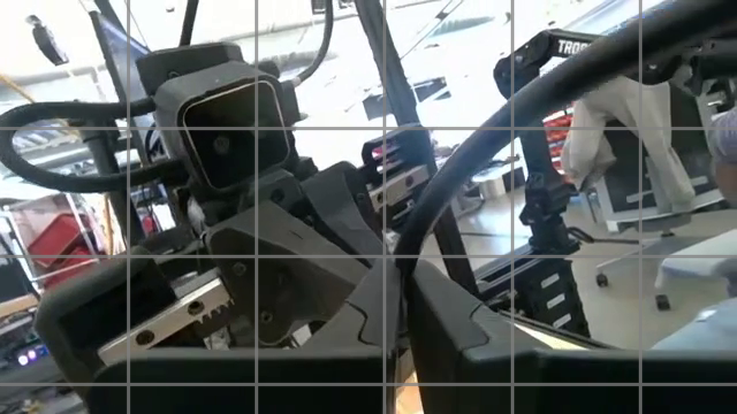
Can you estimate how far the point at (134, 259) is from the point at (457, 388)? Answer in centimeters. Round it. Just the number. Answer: 13
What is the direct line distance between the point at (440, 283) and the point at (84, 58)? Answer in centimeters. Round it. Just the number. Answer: 426
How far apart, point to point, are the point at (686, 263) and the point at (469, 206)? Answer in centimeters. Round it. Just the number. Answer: 413
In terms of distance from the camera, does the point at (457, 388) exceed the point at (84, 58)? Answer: no
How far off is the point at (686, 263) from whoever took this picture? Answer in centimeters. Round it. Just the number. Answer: 67
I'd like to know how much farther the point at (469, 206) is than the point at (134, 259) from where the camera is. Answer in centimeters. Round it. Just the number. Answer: 460
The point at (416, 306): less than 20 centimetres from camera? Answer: yes
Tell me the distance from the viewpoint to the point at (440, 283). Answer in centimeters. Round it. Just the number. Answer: 8
